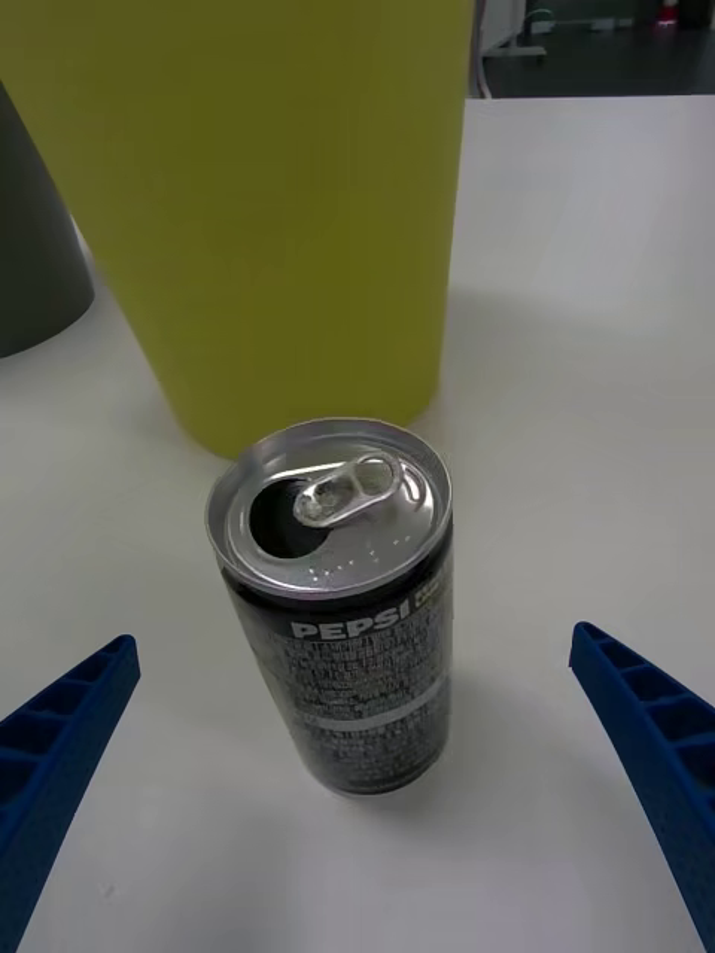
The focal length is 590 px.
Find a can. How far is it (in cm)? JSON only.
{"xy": [341, 596], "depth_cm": 10.8}
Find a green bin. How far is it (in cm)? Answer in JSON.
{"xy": [255, 179], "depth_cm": 19.3}
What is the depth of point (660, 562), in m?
0.23
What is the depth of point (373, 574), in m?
0.11
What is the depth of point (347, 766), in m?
0.16
